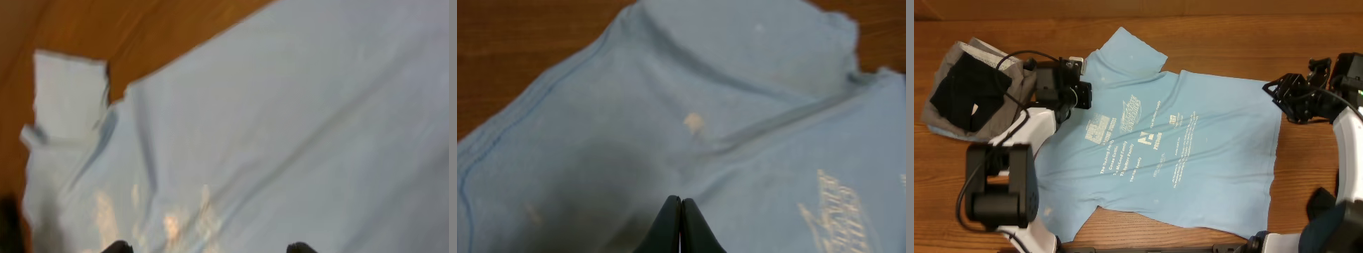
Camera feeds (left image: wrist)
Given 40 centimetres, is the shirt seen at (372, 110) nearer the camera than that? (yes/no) Yes.
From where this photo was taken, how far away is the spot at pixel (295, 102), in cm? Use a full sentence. Seen from the camera, the spot at pixel (295, 102) lies at a depth of 26.6 centimetres.
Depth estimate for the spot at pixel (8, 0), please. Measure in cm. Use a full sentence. From where the picture was taken, the spot at pixel (8, 0) is about 45.2 centimetres away.
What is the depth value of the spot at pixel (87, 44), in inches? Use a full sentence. In this image, the depth of the spot at pixel (87, 44) is roughly 16.8 inches.
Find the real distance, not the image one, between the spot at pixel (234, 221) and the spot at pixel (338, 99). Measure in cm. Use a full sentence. The spot at pixel (234, 221) and the spot at pixel (338, 99) sit about 14.7 centimetres from each other.
